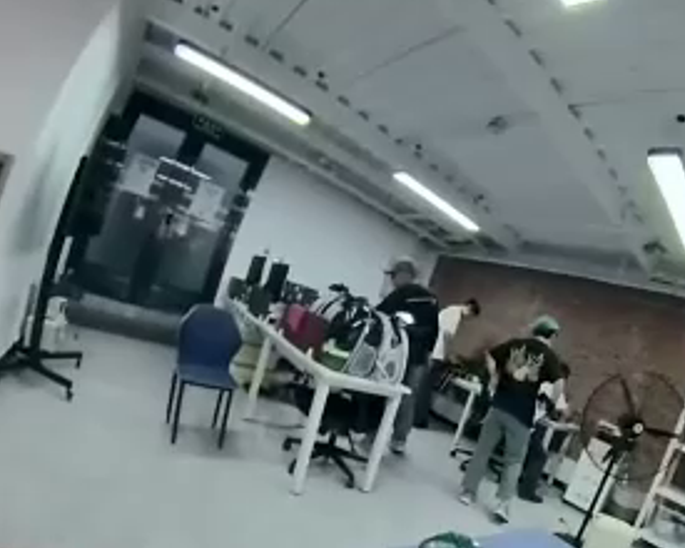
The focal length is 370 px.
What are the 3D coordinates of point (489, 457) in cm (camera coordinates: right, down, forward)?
(102.1, 134.2, 240.4)

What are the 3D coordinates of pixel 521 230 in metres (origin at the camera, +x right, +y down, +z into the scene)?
(2.263, -0.671, 4.661)

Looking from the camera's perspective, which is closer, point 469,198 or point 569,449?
point 569,449

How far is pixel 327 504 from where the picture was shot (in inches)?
78.28

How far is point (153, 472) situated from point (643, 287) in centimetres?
459.8

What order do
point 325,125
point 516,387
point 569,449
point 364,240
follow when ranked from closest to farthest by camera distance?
point 516,387
point 569,449
point 325,125
point 364,240

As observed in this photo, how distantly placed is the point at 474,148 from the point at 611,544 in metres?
3.496

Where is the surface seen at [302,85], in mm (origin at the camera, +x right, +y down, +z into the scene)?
(-429, -1697, 3620)

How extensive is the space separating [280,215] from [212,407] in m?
2.999

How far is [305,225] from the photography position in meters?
5.593

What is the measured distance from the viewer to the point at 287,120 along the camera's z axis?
14.636 feet

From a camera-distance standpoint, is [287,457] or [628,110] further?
[287,457]

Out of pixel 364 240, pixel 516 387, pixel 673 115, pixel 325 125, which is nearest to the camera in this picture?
pixel 673 115

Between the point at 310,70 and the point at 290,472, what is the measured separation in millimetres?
3194

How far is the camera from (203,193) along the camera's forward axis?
514.0 centimetres

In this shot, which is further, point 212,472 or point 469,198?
point 469,198

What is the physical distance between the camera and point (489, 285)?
515.4 cm

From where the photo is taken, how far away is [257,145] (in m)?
5.324

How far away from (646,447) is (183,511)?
12.852ft

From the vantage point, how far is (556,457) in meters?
3.286

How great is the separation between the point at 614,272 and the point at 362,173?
3221 millimetres

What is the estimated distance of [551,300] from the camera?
4.215m

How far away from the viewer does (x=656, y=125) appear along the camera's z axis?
6.008 ft
